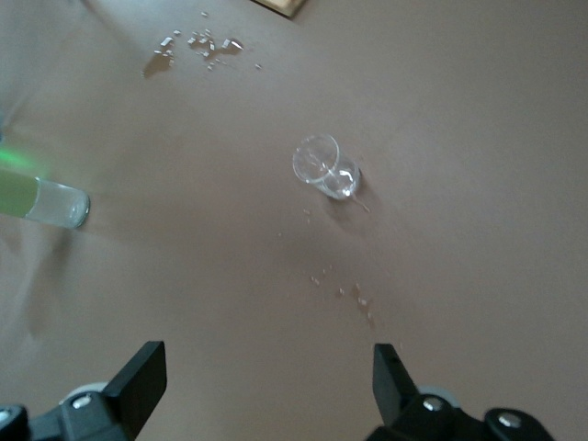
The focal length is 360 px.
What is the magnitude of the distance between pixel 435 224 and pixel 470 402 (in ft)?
0.478

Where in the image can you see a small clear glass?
(323, 167)

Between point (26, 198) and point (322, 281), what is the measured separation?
497 millimetres

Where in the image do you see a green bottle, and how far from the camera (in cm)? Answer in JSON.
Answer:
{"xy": [47, 201], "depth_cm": 57.5}

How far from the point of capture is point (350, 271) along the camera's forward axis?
34.9 centimetres

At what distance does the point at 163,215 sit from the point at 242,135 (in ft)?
0.549

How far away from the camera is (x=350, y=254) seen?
1.161ft

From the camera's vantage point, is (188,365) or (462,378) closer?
(462,378)

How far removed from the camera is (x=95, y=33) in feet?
2.600

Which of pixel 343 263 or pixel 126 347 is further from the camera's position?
pixel 126 347

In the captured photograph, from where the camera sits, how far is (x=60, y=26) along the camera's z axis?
3.000ft

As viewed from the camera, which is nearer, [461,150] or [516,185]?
[516,185]

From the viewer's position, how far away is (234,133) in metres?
0.480

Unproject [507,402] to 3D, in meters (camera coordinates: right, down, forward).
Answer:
(0.157, 0.134, 0.262)

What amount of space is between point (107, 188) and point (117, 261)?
0.143 m

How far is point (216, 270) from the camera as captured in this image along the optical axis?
439mm

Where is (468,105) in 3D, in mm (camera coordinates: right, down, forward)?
(160, -109, 329)

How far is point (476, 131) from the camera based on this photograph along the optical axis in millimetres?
319

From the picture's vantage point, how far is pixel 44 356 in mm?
589
